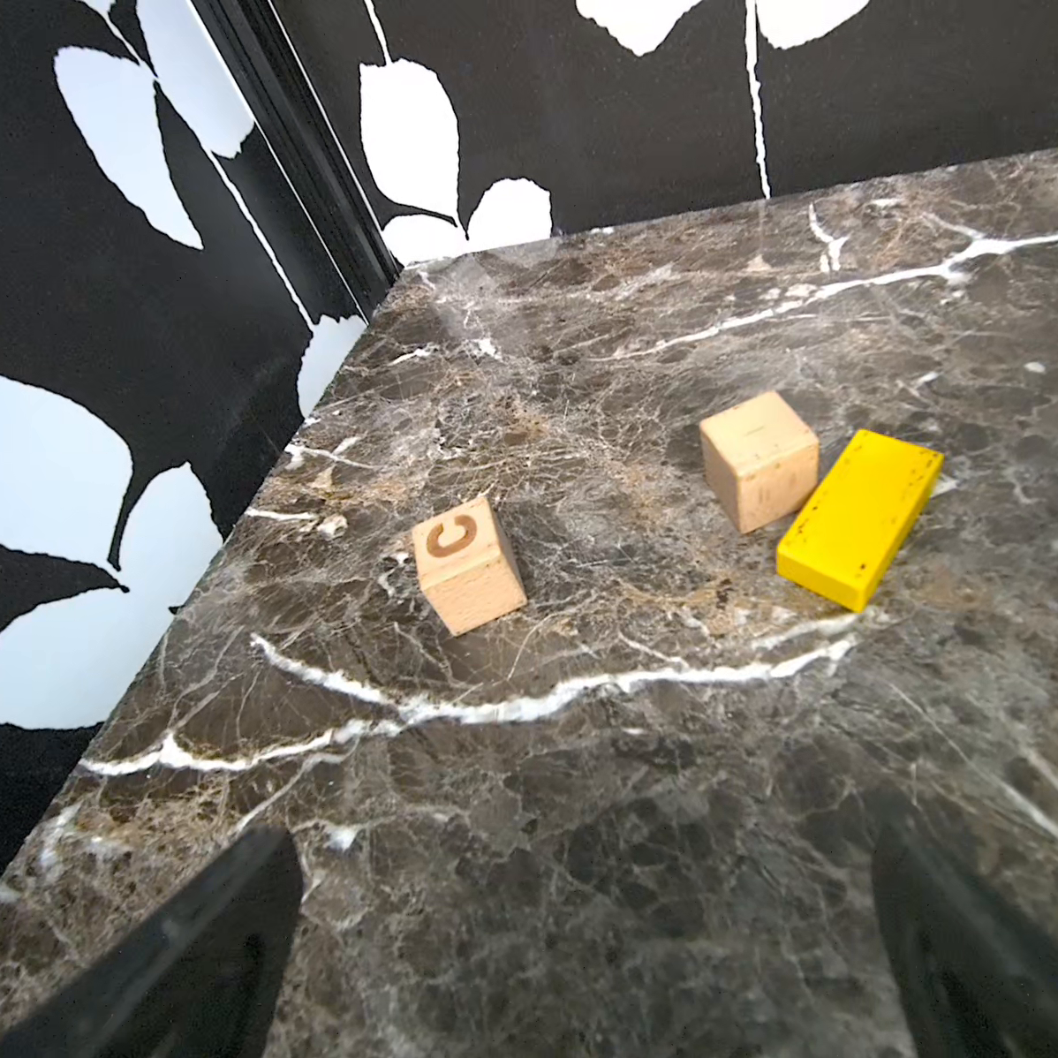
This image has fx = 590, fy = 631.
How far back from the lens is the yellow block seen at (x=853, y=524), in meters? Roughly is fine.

It's roughly 0.19 m from the lens.

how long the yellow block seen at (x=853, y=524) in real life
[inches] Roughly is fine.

2 in or so.

